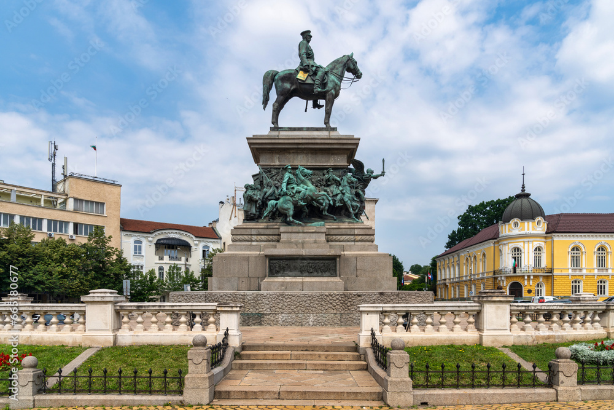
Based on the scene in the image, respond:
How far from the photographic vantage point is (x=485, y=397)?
9.33m

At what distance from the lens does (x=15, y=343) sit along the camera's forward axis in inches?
470

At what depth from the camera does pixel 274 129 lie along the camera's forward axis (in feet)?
70.2

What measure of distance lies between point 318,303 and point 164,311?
18.9 ft

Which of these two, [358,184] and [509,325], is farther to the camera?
[358,184]

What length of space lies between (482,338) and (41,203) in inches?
2343

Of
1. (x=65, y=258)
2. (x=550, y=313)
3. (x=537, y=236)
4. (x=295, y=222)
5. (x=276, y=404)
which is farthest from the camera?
(x=537, y=236)

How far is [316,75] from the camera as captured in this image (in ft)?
70.7

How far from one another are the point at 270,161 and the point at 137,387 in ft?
41.6

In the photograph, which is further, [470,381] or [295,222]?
[295,222]

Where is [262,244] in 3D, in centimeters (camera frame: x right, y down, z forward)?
(-175, 157, 1938)

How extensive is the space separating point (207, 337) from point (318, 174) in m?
10.3

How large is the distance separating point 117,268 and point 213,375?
42.2 meters

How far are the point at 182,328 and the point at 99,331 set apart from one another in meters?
1.99

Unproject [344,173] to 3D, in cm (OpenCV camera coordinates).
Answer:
(159, -132, 2077)

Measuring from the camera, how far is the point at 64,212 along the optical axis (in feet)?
190

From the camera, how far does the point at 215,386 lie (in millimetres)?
9547

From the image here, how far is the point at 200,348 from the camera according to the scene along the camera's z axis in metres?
9.39

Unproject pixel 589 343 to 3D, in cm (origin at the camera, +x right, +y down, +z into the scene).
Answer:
(709, 348, 1237)

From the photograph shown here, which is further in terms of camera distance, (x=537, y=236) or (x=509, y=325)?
(x=537, y=236)

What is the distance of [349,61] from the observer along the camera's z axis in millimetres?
21859

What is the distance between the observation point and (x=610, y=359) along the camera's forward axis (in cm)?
1082

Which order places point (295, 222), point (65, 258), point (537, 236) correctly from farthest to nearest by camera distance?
point (537, 236) → point (65, 258) → point (295, 222)
